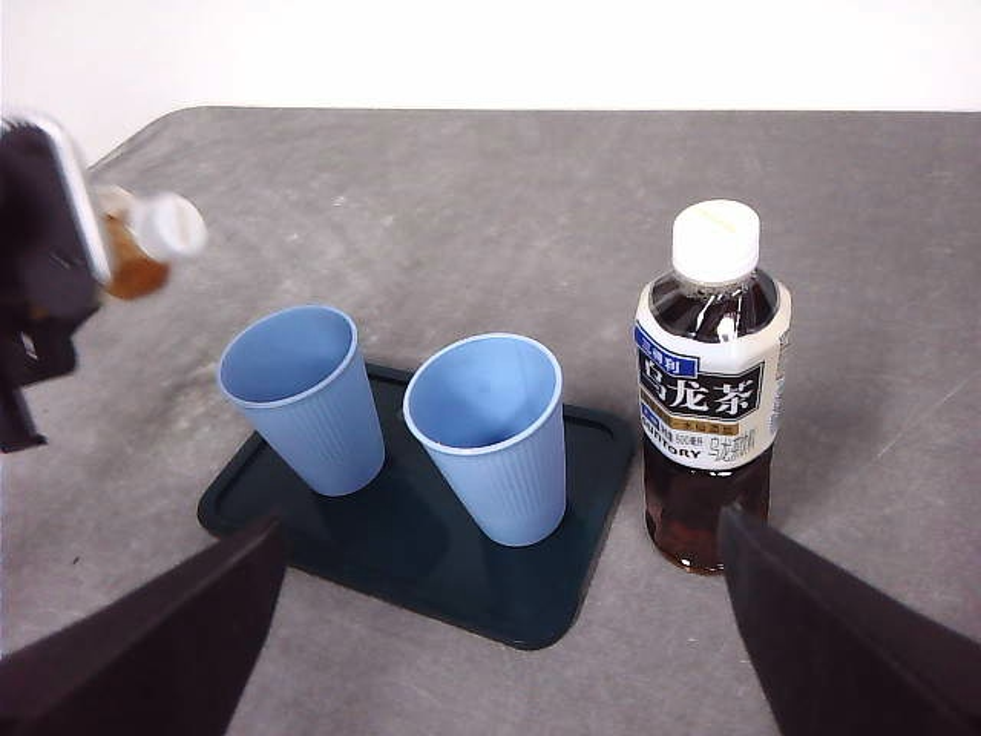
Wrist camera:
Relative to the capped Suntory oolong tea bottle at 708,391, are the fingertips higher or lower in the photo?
Lower.
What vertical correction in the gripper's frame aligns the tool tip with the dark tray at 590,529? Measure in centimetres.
Down 16.2 centimetres.
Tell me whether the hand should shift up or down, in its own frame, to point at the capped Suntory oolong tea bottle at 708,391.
Down.
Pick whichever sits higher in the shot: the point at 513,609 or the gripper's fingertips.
The gripper's fingertips.
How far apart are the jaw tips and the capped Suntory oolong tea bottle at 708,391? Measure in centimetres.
approx 17.1 centimetres
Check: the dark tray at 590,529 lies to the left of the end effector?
No
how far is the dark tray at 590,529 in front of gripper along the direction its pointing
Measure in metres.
0.235 metres.
